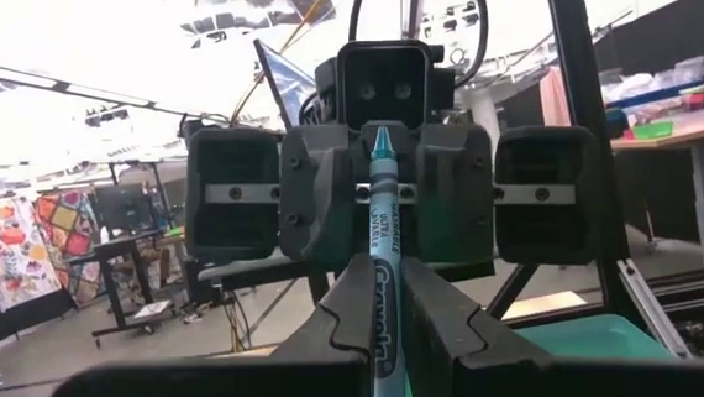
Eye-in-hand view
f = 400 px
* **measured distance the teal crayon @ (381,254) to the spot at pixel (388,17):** 3972 mm
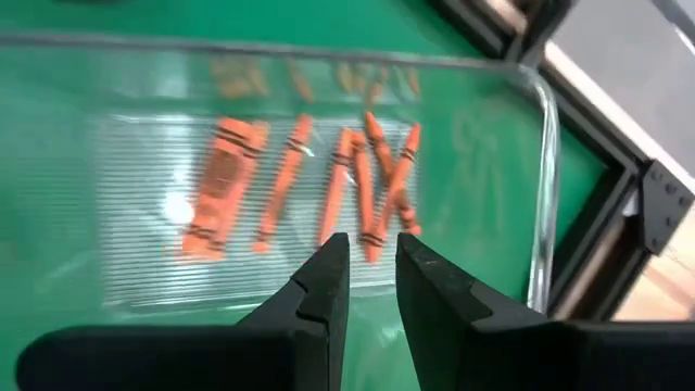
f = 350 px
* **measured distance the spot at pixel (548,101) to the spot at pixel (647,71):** 105 mm
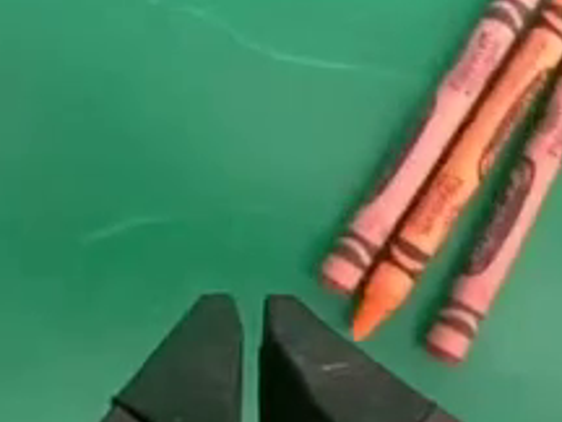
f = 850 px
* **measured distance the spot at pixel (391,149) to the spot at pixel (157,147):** 52 mm
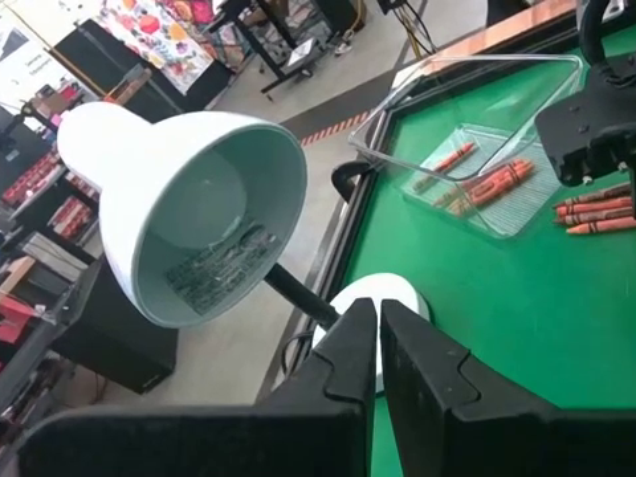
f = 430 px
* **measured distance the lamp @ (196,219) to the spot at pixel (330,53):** 4266 mm
